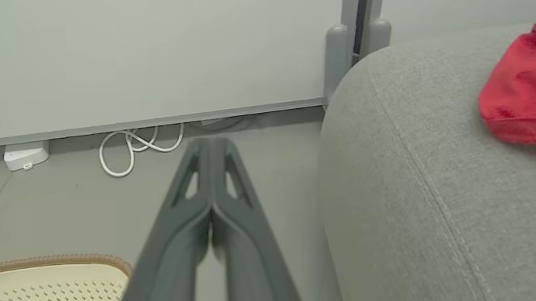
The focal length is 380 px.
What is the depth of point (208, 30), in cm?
71.5
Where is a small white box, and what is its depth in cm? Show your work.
Pixel: (26, 154)
Endpoints: (4, 158), (48, 153)
Apparent size = sqrt((48 - 4)^2 + (158 - 153)^2) = 44 px
True size: about 10.0 cm
Distance = focal length * true size / apparent size = 380 * 10.0 / 44 = 86.4 cm
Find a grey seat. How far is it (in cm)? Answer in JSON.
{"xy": [527, 263], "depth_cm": 21.4}
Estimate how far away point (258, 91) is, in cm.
80.4
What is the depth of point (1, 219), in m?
0.77
